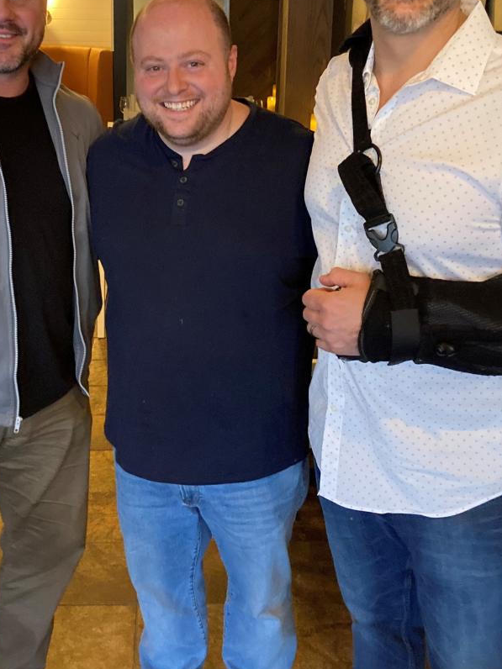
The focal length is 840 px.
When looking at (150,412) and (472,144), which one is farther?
(150,412)

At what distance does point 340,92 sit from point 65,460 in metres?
1.03

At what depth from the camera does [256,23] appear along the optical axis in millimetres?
7053

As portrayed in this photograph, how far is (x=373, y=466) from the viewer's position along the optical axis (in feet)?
4.86

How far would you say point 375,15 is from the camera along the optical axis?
4.45 feet

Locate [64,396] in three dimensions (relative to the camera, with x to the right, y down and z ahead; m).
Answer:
(-0.42, 0.14, 1.90)

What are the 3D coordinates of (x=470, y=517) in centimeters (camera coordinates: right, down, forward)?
(36, 30, 143)

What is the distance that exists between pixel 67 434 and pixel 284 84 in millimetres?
4051

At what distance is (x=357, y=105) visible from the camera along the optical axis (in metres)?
1.42

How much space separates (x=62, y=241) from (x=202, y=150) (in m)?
0.36

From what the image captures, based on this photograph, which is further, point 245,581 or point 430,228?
point 245,581

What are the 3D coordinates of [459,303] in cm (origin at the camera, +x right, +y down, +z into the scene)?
(31, -5, 127)

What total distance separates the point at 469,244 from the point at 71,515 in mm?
1150

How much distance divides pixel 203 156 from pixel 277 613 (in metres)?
1.00

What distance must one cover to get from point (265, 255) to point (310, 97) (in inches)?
163

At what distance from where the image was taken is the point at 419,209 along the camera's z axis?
134 cm

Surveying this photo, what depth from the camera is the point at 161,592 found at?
1911 mm

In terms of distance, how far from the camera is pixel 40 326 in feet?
5.78

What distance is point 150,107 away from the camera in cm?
163

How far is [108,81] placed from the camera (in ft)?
34.7

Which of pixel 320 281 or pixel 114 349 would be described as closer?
pixel 320 281
